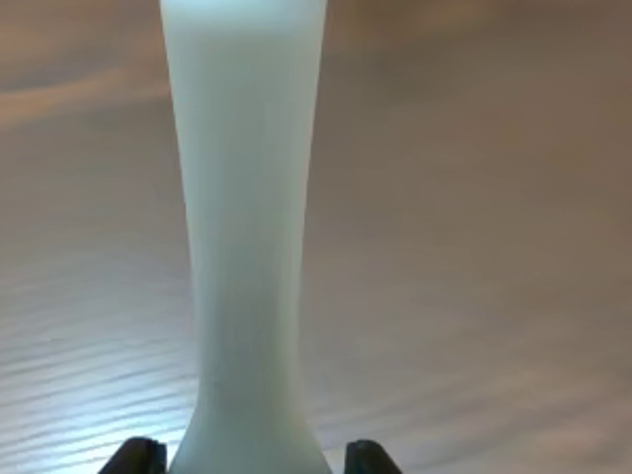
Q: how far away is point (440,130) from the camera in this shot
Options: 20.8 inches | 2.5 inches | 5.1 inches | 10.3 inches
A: 10.3 inches
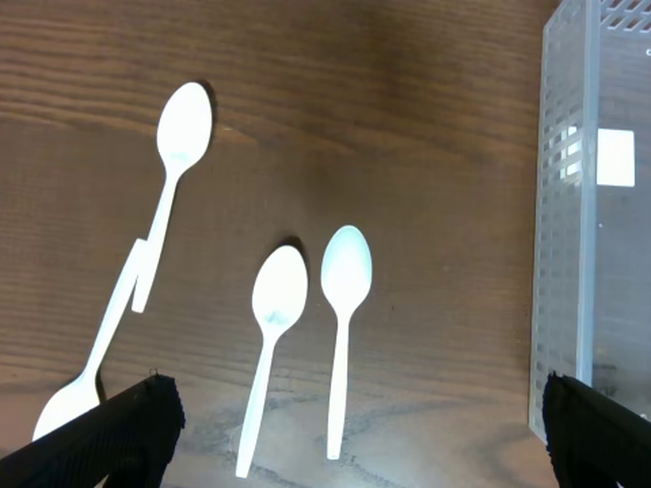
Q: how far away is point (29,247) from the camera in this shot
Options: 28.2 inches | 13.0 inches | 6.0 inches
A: 13.0 inches
